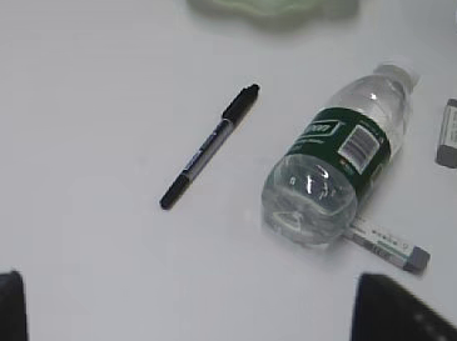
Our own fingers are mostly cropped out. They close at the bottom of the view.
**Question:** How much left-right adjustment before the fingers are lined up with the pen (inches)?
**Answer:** Right 0.9 inches

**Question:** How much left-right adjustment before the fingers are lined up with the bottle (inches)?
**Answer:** Right 3.8 inches

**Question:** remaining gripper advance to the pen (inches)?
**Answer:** 12.7 inches

